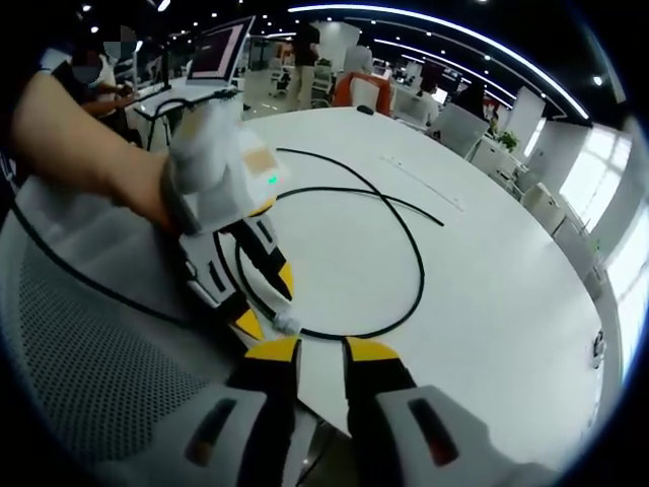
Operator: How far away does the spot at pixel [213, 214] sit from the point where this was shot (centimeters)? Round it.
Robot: 10cm.
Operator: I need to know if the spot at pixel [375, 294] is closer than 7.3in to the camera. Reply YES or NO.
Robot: NO.
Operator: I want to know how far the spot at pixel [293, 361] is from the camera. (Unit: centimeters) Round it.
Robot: 8cm or so.
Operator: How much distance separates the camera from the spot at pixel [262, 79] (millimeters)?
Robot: 3990mm.
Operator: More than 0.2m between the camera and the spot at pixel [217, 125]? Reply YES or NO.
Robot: NO.
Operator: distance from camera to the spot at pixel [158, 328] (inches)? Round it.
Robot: It's roughly 7in from the lens.
